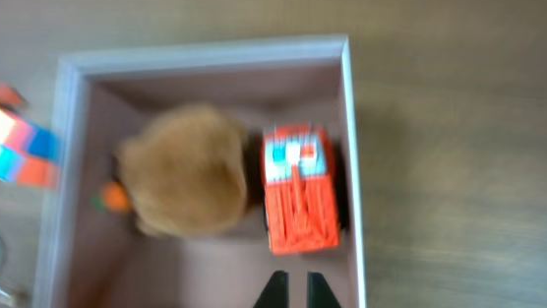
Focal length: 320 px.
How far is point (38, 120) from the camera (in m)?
0.314
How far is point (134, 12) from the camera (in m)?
0.330
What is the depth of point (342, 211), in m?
0.229
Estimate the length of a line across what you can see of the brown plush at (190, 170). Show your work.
True size ≈ 9.1 cm
Edge pixels: (118, 170), (243, 170)
Size in the image = 243 - 118 = 125 px
